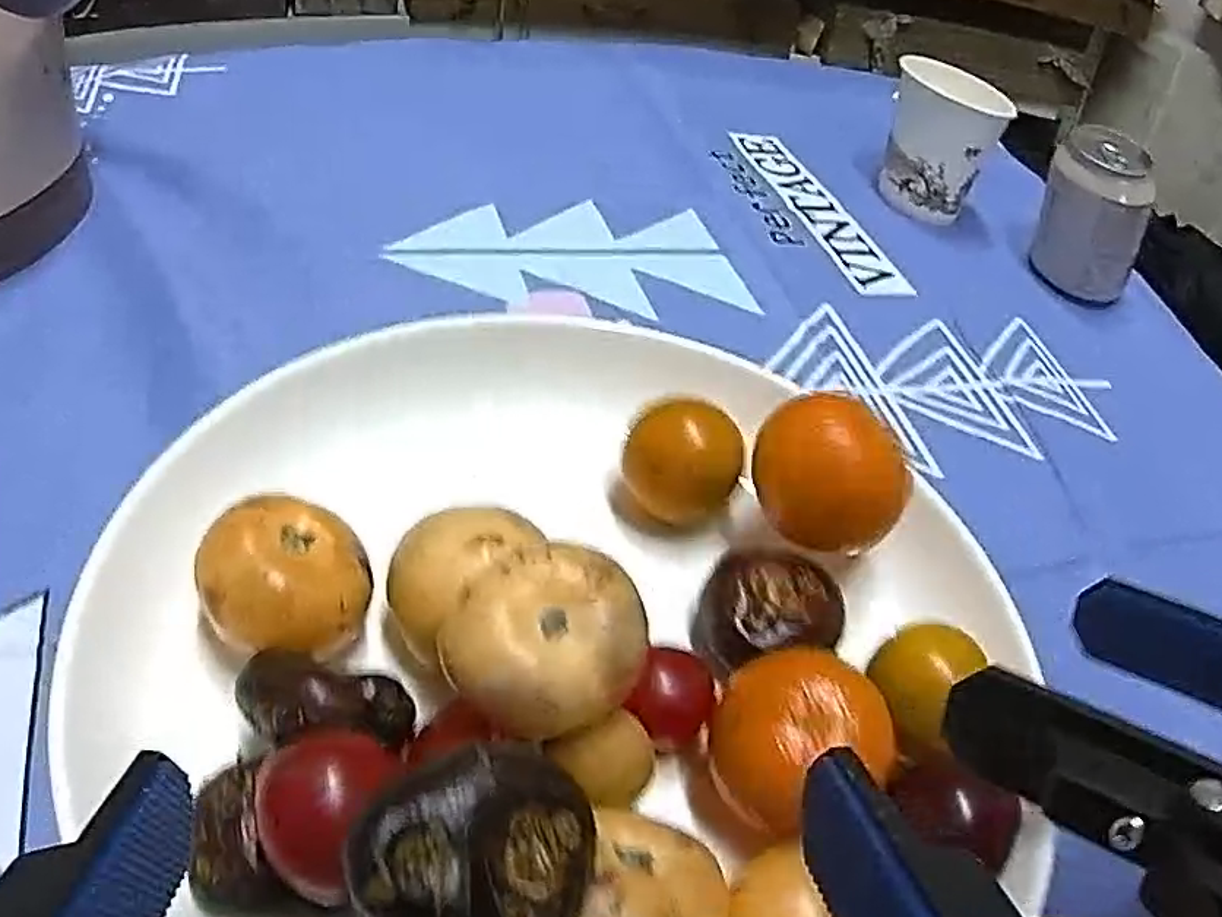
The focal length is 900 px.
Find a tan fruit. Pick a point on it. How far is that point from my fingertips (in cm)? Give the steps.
Where the fingertips would meet: at (497, 755), depth ~ 13.1 cm
Tan fruit: at (544, 641), depth ~ 18.3 cm
Ahead = object depth - fingertip depth = 18.3 - 13.1 = 5.2 cm
Right of the fingertips ~ 1.0 cm
Down from the fingertips ~ -1.0 cm
Straight-line distance = sqrt(ahead**2 + right**2 + down**2) = sqrt(5.2**2 + 1.0**2 + (-1.0)**2) = 5.4 cm
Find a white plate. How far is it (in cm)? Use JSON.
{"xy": [263, 462], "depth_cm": 25.7}
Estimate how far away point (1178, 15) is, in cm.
109.3
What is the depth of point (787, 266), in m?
0.41
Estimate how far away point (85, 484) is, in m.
0.28
